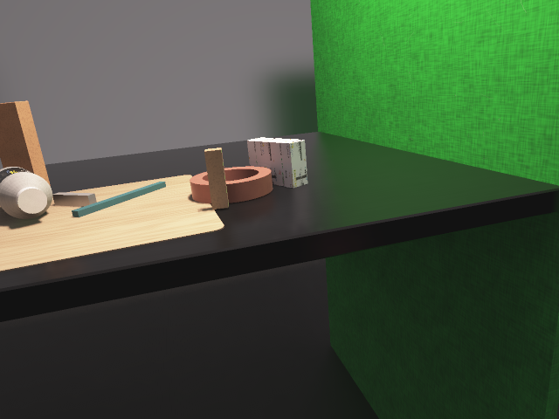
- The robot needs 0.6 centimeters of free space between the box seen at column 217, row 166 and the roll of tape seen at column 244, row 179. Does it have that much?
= Yes.
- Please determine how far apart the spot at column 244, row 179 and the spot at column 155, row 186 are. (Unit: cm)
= 16.8
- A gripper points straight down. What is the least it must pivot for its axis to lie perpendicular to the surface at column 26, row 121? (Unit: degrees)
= 90
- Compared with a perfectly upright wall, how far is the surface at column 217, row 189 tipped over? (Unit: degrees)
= 0
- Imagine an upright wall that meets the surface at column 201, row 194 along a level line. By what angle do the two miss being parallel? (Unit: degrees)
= 0
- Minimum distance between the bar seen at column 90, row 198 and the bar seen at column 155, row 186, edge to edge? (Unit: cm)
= 1.8
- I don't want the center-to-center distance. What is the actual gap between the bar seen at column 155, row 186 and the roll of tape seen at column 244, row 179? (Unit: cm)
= 7.6
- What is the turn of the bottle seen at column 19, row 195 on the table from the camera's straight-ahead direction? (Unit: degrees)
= 40
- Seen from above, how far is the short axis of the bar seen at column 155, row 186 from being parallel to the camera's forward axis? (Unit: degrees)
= 62
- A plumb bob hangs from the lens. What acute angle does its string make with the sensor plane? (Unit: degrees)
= 17
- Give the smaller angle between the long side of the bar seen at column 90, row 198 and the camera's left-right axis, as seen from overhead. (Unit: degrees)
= 23
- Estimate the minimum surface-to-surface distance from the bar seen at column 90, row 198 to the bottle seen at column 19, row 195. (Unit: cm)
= 0.9
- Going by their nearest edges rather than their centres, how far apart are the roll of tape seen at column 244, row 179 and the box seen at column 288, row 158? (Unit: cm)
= 0.5
